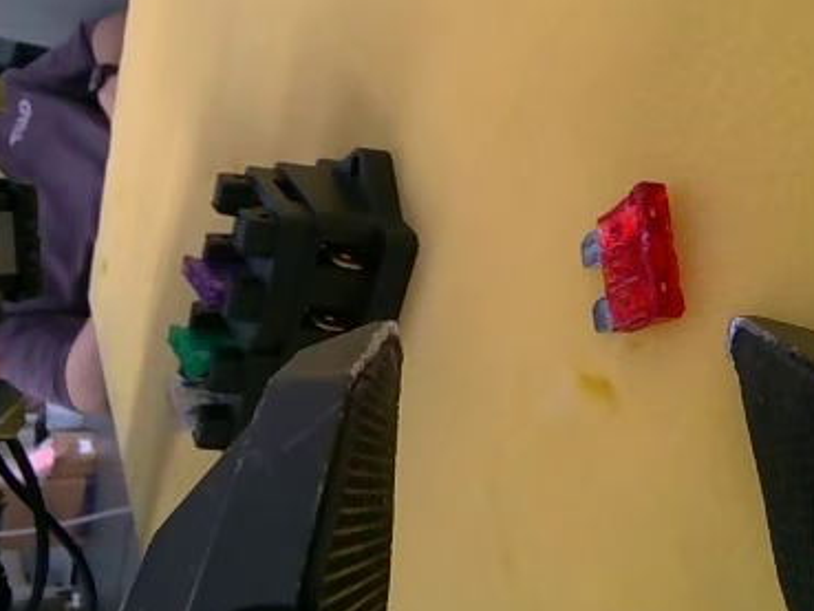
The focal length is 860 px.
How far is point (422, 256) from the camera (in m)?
0.184
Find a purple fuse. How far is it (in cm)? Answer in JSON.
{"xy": [210, 281], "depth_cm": 18.6}
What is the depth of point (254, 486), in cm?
6.6
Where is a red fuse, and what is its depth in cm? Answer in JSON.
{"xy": [632, 243], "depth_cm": 11.9}
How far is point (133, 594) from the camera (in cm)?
6.0
